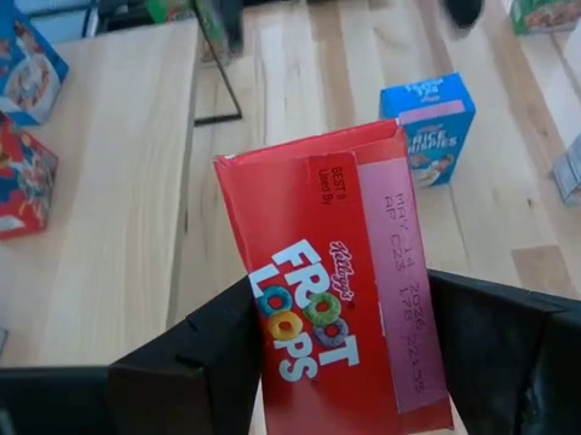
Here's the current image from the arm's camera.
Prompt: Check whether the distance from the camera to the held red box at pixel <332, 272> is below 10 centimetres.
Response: Yep

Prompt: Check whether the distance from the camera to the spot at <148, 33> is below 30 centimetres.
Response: Nope

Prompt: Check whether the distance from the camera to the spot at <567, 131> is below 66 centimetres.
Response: Yep

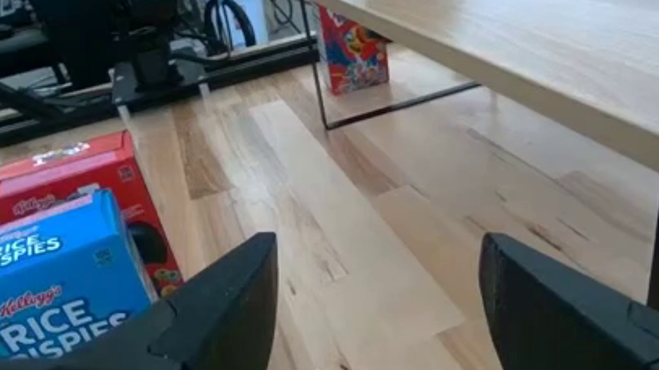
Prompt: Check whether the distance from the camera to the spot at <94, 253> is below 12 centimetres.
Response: Nope

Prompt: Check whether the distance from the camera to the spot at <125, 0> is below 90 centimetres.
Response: Yep

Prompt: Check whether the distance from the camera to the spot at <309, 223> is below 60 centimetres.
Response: Yep

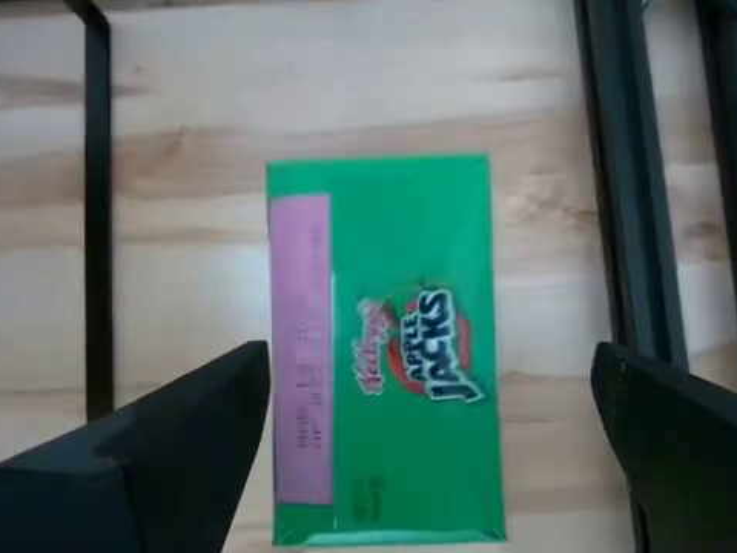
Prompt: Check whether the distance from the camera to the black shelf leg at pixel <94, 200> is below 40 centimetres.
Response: Yep

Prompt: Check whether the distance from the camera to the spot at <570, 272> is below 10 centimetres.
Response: Nope

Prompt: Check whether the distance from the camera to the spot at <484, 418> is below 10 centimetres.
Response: Yep

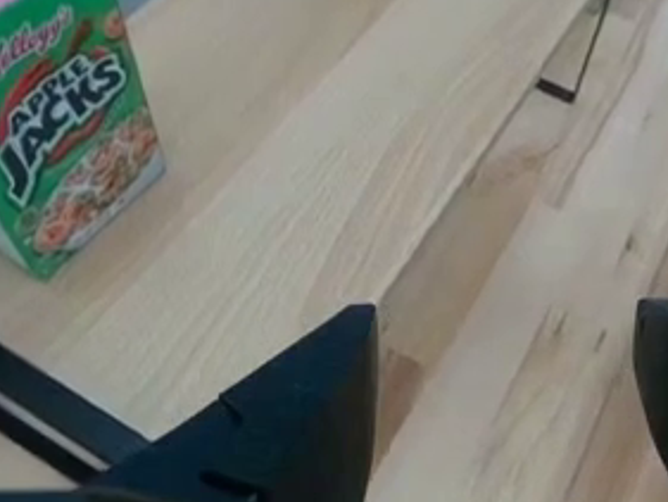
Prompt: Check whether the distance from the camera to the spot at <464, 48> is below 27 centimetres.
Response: Nope

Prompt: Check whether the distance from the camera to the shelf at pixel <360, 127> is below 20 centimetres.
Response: Nope

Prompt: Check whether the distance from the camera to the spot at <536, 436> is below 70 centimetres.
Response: Yep

